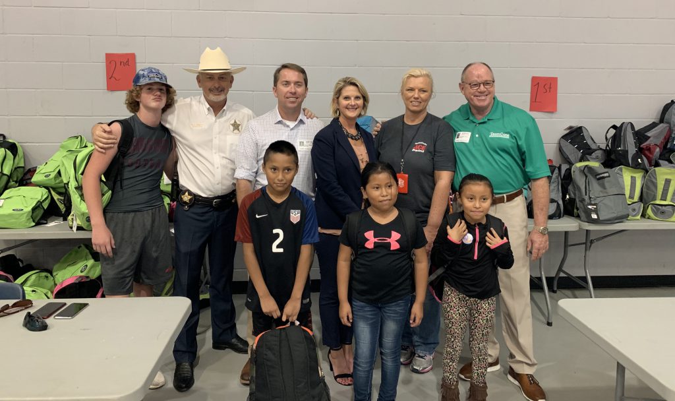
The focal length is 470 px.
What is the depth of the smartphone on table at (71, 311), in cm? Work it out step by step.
Opposite edges: (53, 317), (88, 304)
True span ≈ 12.9 cm
Span in the image = √((88 − 53)² + (317 − 304)²) = 37 px
Distance = focal length × true span / span in the image = 470 × 12.9 / 37 = 163.9 cm
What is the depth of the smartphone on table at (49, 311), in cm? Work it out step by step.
Opposite edges: (33, 312), (66, 303)
True span ≈ 11.7 cm
Span in the image = √((66 − 33)² + (312 − 303)²) = 34 px
Distance = focal length × true span / span in the image = 470 × 11.7 / 34 = 161.7 cm
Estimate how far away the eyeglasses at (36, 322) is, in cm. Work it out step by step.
Opposite edges: (24, 318), (47, 329)
True span ≈ 8.1 cm
Span in the image = √((47 − 24)² + (329 − 318)²) = 25 px
Distance = focal length × true span / span in the image = 470 × 8.1 / 25 = 152.3 cm
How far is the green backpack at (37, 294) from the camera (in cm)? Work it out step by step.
Opposite edges: (25, 293), (51, 294)
True span ≈ 17.7 cm
Span in the image = √((51 − 25)² + (294 − 293)²) = 26 px
Distance = focal length × true span / span in the image = 470 × 17.7 / 26 = 320.0 cm
